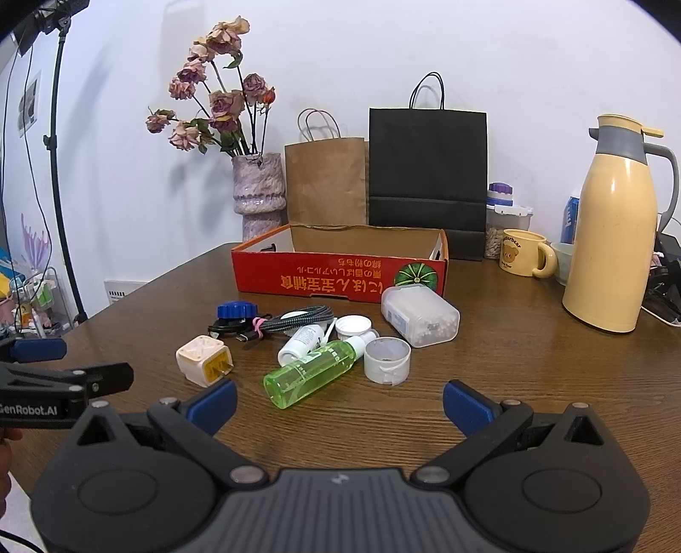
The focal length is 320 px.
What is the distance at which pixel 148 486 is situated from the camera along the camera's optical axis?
4.5 cm

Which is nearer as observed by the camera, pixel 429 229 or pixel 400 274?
pixel 400 274

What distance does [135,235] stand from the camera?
100.2 cm

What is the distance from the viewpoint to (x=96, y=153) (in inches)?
35.17

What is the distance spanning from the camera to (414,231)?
61.2 centimetres

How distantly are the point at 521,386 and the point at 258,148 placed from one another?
2.727 feet

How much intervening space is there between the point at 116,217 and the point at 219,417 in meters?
1.29

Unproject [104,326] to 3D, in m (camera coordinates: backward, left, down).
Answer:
(-0.408, 0.388, 0.032)

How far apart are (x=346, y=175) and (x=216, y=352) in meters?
0.55

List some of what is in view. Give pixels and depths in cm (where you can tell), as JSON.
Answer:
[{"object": "white plug charger", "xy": [204, 360], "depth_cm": 27.5}, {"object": "light stand", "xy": [55, 171]}, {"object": "yellow mug", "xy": [524, 253], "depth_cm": 53.8}, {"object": "white ring lid", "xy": [386, 360]}, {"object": "green bottle", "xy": [311, 372], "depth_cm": 26.6}, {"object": "clear tub", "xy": [419, 316]}]

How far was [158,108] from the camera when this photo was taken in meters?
0.77

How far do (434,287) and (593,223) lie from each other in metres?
0.26

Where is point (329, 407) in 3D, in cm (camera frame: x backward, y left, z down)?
(-26.2, 1.1, 8.6)

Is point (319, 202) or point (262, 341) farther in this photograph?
point (319, 202)

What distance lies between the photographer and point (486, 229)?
0.62m

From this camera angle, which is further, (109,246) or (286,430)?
(109,246)

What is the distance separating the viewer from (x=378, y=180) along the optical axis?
640 mm

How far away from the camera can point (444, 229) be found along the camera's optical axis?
642 millimetres
